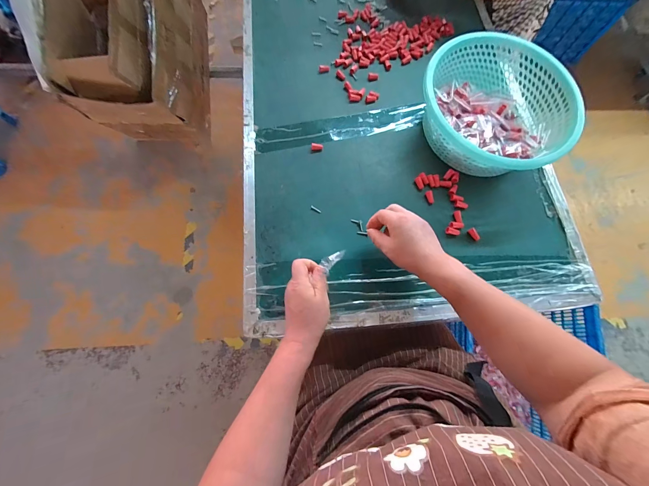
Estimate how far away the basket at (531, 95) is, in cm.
53.2
